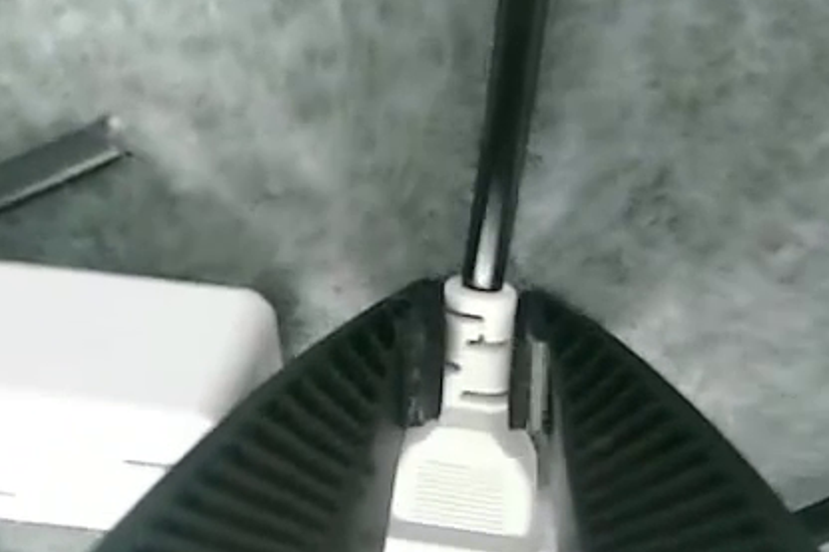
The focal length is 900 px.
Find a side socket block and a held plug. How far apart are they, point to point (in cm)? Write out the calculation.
Side socket block: at (60, 383), depth ≈ 9.6 cm
Held plug: at (463, 479), depth ≈ 11.6 cm
Gap across the image ≈ 4.5 cm
Depth gap = 11.6 − 9.6 = 2.0 cm
Straight-line distance = √(gap across the image² + depth gap²) = √(4.5² + 2.0²) = 4.9 cm
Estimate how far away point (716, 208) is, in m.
0.111
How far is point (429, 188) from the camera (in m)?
0.111
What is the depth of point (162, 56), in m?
0.106
